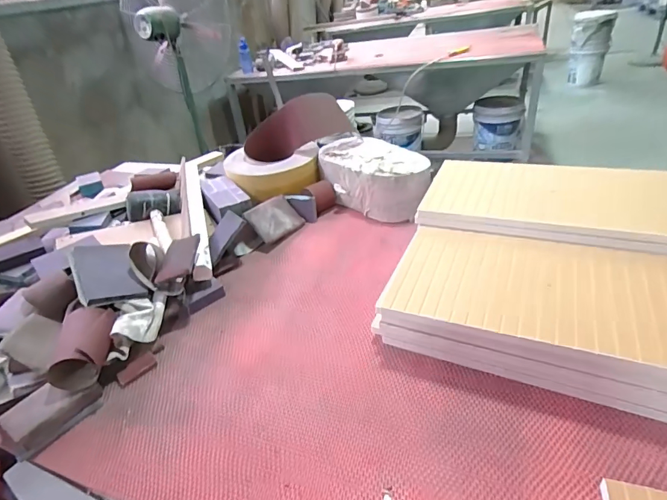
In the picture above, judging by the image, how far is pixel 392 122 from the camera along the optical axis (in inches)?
95.42

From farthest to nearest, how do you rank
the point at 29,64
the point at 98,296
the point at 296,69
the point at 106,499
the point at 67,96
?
the point at 296,69 > the point at 67,96 > the point at 29,64 > the point at 98,296 > the point at 106,499

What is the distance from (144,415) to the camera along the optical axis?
58.6 centimetres

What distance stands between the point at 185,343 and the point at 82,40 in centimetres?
163.0

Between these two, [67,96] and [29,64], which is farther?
[67,96]

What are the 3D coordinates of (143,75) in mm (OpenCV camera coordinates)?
(-933, -857, 1995)

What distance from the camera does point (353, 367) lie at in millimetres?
624

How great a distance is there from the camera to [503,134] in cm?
243.0

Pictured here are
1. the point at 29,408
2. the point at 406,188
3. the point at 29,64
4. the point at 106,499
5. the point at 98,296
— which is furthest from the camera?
the point at 29,64

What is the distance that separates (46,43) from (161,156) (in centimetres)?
71.4

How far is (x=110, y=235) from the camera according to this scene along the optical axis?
84.9cm

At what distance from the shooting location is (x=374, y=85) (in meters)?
2.459

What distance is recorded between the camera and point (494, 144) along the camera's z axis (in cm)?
246.7

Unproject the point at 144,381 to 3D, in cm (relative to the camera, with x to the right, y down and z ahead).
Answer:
(-29.5, 20.6, 63.6)

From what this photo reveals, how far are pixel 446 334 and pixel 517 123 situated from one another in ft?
7.156

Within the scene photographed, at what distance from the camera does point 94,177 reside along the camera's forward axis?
1.231m

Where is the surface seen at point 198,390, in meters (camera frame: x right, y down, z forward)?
(-0.203, 0.210, 0.616)

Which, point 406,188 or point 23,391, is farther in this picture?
point 406,188

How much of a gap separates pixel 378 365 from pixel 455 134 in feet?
7.675

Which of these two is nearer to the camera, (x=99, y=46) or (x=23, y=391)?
(x=23, y=391)

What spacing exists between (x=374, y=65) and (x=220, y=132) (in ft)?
3.565

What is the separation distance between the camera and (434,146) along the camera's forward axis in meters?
2.809

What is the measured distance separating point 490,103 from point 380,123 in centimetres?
61.0
